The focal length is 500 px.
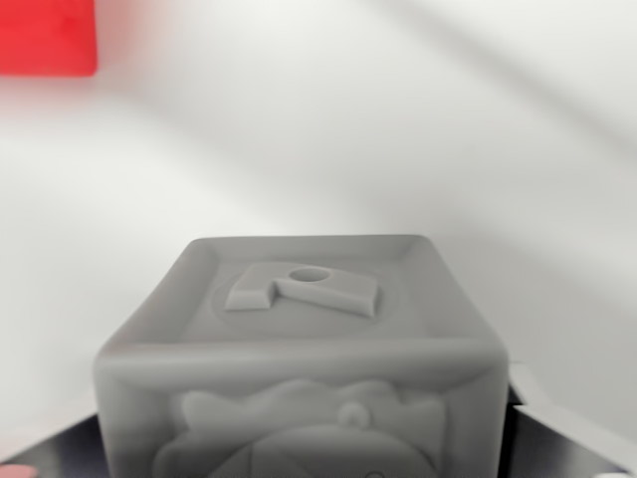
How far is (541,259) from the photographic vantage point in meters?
0.118

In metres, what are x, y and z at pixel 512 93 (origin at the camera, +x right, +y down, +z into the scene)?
(0.039, -0.031, 0.107)

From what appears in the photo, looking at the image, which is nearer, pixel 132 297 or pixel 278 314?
pixel 278 314

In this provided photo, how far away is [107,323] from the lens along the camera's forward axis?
0.400 feet

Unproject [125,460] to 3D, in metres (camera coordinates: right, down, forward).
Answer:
(-0.030, 0.033, 0.076)

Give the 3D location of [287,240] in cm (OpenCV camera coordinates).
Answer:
(-0.9, 0.0, 11.5)

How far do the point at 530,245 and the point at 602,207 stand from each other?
0.018 meters

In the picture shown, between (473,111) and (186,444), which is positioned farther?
(473,111)

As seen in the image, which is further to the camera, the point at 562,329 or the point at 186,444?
the point at 562,329

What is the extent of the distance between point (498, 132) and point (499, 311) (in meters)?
0.042

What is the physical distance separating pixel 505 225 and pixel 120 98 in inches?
3.48

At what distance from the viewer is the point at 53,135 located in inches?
4.29

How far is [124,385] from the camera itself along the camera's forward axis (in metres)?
0.072

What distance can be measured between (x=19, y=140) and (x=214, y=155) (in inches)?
1.64

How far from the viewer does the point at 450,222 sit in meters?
0.115

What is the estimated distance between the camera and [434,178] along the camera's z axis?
11.2 cm

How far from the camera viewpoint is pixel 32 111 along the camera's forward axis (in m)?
0.108

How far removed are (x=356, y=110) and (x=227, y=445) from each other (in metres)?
0.070

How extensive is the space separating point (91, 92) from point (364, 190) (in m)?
0.062

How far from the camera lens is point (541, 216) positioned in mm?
115

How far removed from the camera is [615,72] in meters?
0.106
